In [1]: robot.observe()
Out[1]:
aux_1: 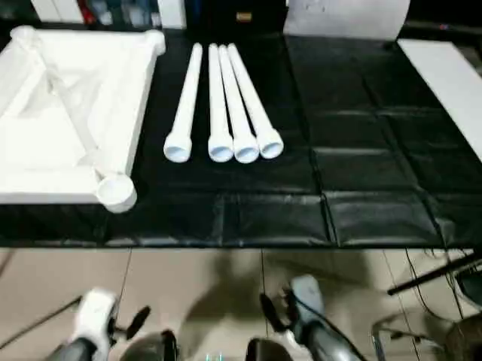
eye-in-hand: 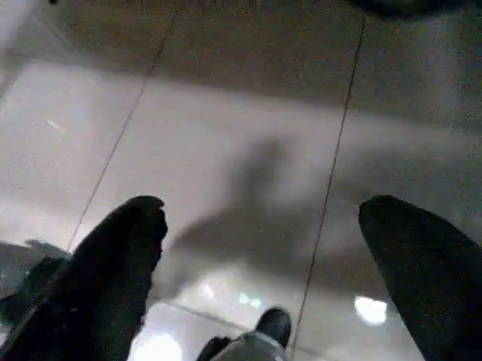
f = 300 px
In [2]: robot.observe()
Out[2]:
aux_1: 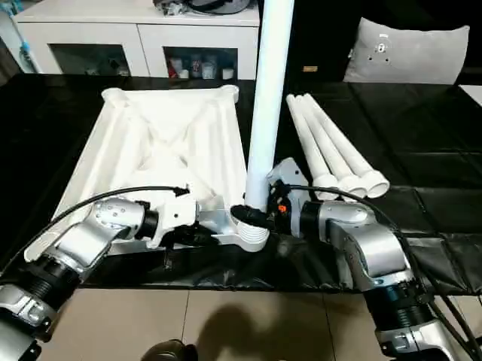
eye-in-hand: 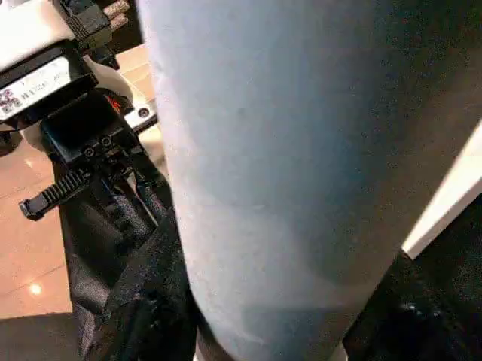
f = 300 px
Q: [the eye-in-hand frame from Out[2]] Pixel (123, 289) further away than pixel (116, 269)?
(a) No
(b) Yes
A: (a) No
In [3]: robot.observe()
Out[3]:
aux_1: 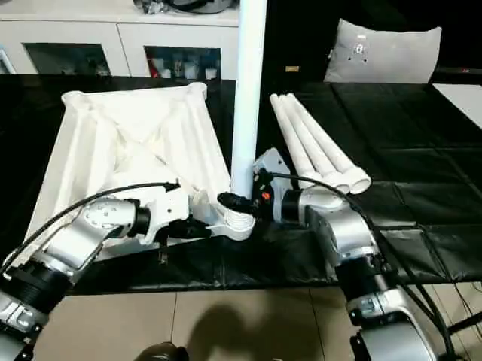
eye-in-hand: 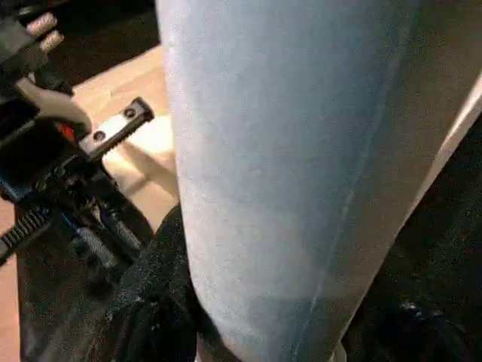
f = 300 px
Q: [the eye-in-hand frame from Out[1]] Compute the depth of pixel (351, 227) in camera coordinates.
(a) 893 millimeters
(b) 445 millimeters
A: (b) 445 millimeters
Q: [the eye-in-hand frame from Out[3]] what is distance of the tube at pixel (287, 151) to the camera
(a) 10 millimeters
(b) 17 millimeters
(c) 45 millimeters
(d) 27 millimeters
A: (c) 45 millimeters
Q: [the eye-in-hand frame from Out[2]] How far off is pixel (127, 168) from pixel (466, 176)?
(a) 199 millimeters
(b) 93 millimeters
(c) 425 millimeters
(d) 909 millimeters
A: (a) 199 millimeters
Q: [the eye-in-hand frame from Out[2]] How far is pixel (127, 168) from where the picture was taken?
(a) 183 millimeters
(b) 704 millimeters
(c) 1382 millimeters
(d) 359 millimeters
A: (a) 183 millimeters
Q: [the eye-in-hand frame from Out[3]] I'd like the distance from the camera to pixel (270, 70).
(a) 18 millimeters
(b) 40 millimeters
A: (b) 40 millimeters
